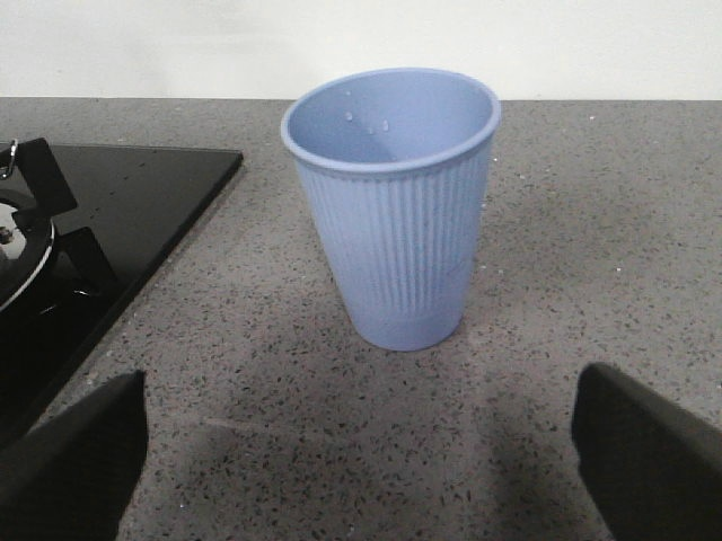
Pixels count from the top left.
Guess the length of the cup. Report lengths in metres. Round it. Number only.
0.11
